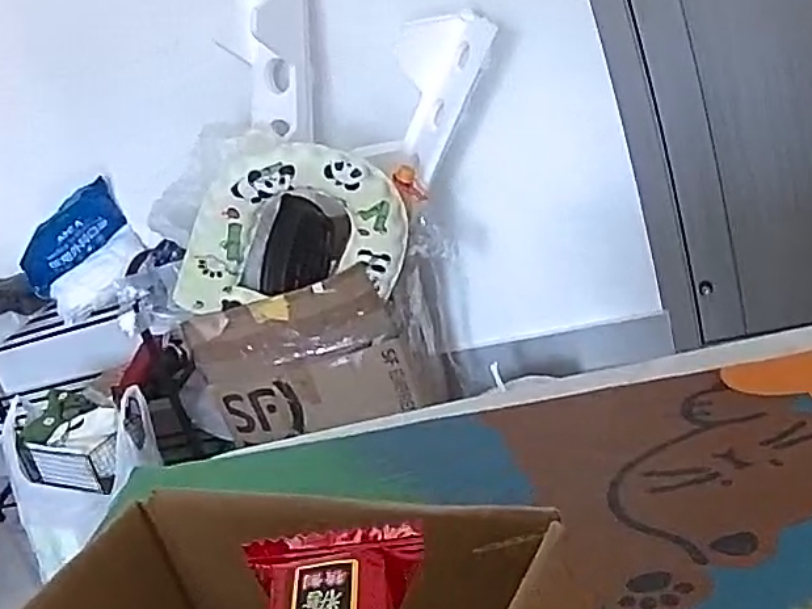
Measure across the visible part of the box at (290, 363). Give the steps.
True size ≈ 43.6 cm
Endpoints: (208, 385), (431, 327)
Apparent size = √((431 - 208)² + (385 - 327)²) = 230 px
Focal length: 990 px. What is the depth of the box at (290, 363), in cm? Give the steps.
Depth = focal length · true size / apparent size = 990 · 43.6 / 230 = 187.7 cm
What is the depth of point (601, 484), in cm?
43.1
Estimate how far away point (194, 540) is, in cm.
33.1
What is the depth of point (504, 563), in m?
0.260
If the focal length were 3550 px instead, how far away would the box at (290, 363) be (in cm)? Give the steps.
Depth = focal length · true size / apparent size = 3550 · 43.6 / 230 = 673.0 cm
